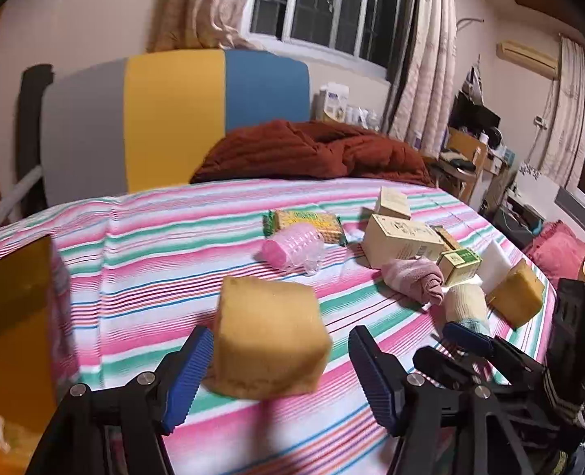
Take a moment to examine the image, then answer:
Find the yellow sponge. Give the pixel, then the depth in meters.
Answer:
(270, 338), 0.121 meters

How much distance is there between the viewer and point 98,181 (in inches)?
26.91

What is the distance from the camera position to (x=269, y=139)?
0.462m

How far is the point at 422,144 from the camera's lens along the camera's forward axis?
4.838 ft

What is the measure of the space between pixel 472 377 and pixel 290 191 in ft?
1.263

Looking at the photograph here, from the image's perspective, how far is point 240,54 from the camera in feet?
2.547

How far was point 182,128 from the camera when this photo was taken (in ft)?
2.516

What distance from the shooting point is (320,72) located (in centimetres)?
115.8

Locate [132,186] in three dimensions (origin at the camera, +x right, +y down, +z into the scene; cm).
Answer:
(-57.0, -19.8, 75.8)

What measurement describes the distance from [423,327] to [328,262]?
130 mm

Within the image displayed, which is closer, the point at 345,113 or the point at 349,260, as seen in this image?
the point at 349,260

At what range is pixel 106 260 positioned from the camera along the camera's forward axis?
217 millimetres

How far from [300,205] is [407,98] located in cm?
148.1

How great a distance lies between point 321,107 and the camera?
47.88 inches

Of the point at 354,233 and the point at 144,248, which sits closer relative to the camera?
the point at 144,248

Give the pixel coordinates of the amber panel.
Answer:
(3,326)

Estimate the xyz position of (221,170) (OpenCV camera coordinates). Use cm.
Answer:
(-13.9, -13.5, 47.4)

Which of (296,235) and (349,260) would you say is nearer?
(296,235)

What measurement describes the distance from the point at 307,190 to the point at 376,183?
212mm

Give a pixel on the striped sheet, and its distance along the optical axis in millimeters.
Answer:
(130, 245), 248 millimeters
